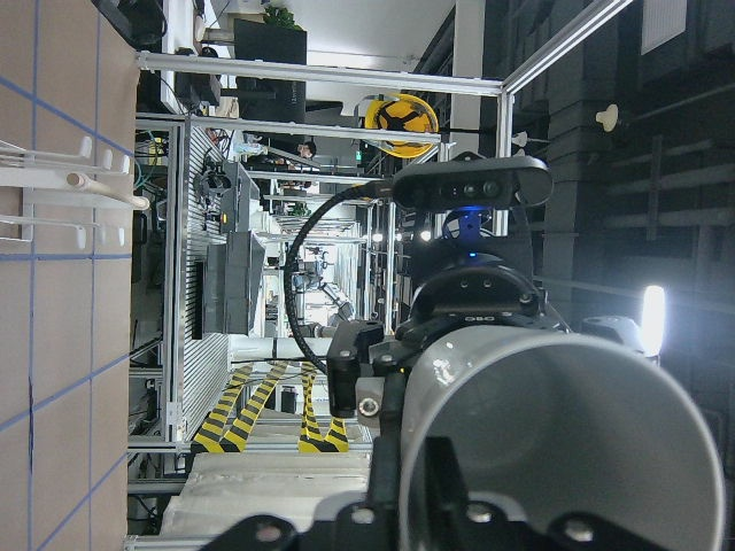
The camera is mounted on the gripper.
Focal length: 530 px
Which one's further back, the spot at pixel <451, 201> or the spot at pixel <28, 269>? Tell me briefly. The spot at pixel <28, 269> is the more distant one.
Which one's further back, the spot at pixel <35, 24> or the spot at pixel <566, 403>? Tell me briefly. The spot at pixel <35, 24> is the more distant one.
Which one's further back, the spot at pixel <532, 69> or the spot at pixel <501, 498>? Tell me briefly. The spot at pixel <532, 69> is the more distant one.
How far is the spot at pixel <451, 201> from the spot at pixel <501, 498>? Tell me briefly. Looks like 5.9 in.
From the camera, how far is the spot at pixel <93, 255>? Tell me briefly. Somewhere near 41.2 in.
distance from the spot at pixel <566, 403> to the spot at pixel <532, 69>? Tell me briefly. It's about 45.6 in.
